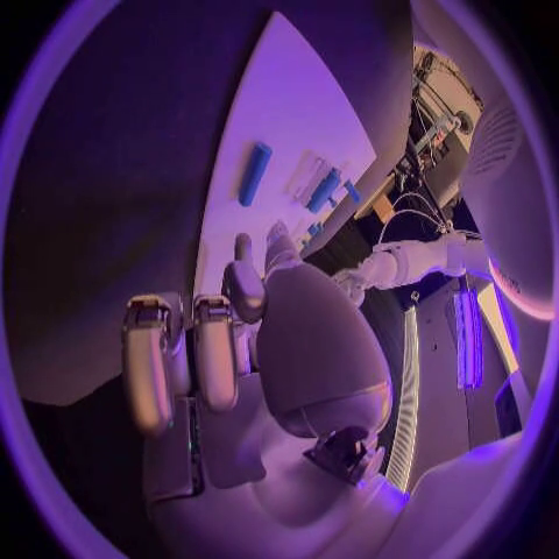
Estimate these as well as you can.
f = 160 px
Prompt: How far apart are point (154, 213) and point (193, 138) in real space, point to point, in inches?
Response: ~2.2 in

Prompt: How far apart are point (174, 156) and point (296, 191) in real space, point to point, in inches?
Response: ~5.8 in

Prompt: How far apart are point (313, 156) and point (196, 181) in real space, point to point, in inches?
Response: ~5.1 in

Prompt: Where along the depth axis is point (154, 213), counting from the camera, in inches?
Response: ~3.8 in

Prompt: Compute the depth of point (296, 191) in camera coordinates. In inches, please.
Response: ~7.4 in

Prompt: Which is the more distant of point (174, 156) and point (196, 181)?
Response: point (196, 181)

Prompt: Along the viewing direction, how far away is point (161, 199), in inches?
Response: ~3.7 in

